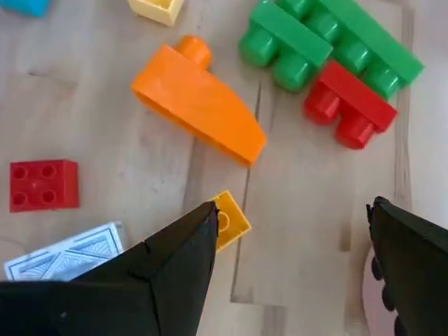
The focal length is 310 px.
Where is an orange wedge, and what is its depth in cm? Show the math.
Pixel: (202, 103)
Opposite edges: (151, 58), (260, 127)
Size in pixels = √((260 − 151)² + (127 − 58)²) = 129 px
Physical size ≈ 8.4 cm
Distance from the camera = focal length × physical size / size in pixels = 310 × 8.4 / 129 = 20.2 cm
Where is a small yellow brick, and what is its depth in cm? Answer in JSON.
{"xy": [227, 219], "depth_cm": 20.3}
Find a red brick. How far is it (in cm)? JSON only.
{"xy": [351, 103], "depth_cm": 21.9}
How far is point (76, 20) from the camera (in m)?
0.225
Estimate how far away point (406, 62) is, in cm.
23.0
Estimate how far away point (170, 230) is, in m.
0.081
